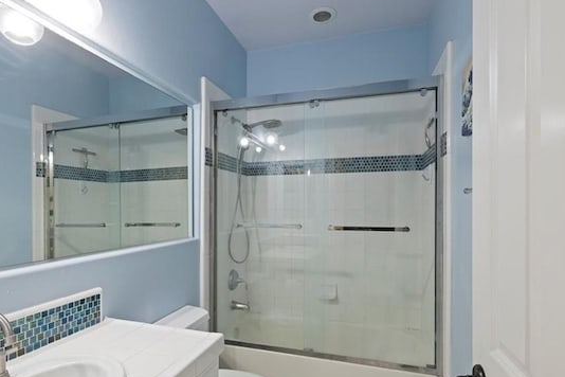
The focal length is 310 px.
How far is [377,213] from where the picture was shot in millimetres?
2308

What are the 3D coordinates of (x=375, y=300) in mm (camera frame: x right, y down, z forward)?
(660, 803, 2280)

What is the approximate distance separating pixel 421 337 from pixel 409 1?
2142 millimetres

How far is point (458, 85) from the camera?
62.3 inches

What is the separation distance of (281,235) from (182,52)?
1.41 metres

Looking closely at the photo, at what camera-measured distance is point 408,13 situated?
7.34 ft

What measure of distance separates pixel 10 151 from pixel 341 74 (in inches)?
86.5

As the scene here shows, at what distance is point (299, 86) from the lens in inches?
104

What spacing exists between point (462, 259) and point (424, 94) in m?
0.99

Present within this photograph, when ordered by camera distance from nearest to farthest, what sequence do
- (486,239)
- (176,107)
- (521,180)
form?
(521,180) < (486,239) < (176,107)

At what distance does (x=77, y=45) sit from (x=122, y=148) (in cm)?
54

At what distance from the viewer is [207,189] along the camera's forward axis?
2.07 m

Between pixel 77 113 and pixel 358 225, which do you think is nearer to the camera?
pixel 77 113

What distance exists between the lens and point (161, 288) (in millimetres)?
1560

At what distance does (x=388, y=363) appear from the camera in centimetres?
185

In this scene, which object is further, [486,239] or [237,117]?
[237,117]

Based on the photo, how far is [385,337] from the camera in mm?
2179

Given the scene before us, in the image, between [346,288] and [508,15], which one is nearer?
[508,15]

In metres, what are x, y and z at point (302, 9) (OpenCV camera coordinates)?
(0.13, -1.21, 2.15)

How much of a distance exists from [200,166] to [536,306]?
1.79m

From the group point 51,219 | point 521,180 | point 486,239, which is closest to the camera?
point 521,180

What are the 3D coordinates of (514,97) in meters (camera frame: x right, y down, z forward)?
(0.44, -0.17, 0.61)

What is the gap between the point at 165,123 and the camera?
1849 mm
